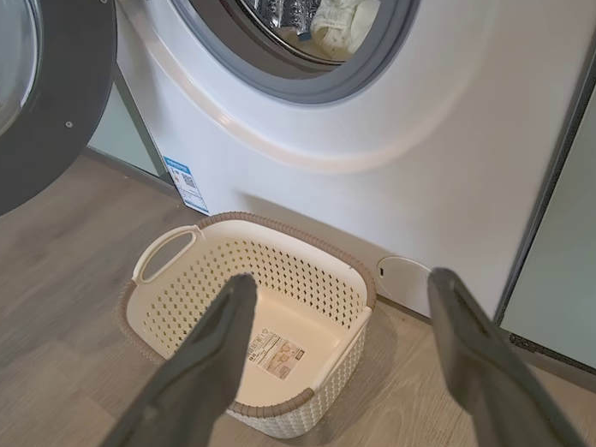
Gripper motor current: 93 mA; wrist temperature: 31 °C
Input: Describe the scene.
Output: A white front-loading washing machine stands with its round door open and some light-coloured fabric inside. In front of it, an empty cream basket with a brown rim sits on a wood-look floor. Two dark, blurry gripper fingers are visible in the foreground.
Input: In this picture, how far from the camera is the spot at (5, 382)? Reply in plain English.
Output: That's 674 millimetres.
Input: What's the camera's distance to the basket at (172, 306)? Reply in plain English.
Output: That's 625 millimetres.
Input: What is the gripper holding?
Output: Nothing, it's empty
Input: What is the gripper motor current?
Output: 93 mA
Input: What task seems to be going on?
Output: The robot seems to be moving laundry between the washing machine and the basket.
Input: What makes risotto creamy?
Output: Starch released from the rice
